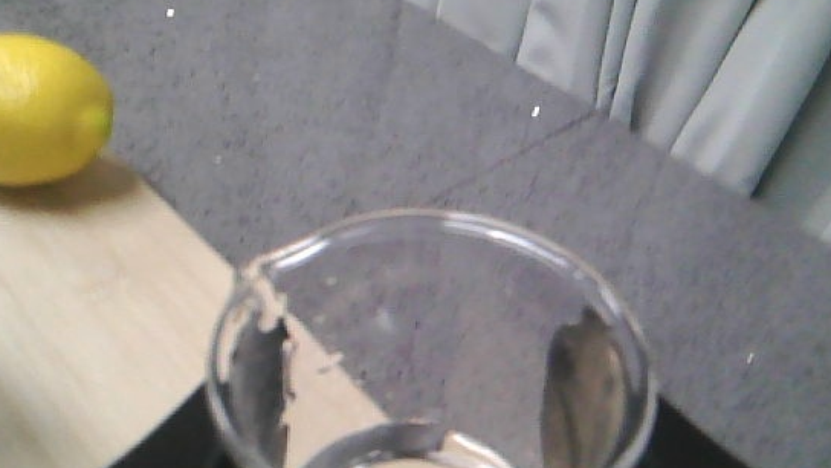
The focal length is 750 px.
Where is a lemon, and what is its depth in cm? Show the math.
Position in the image: (20, 107)
Edges: (22, 34), (22, 184)
Size in the image = 184 - 34 = 150 px
Actual size ≈ 6.2 cm
Depth = focal length * actual size / size in the image = 750 * 6.2 / 150 = 31.0 cm
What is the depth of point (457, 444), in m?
0.11
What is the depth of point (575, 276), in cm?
9.4
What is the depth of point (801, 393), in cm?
36.9
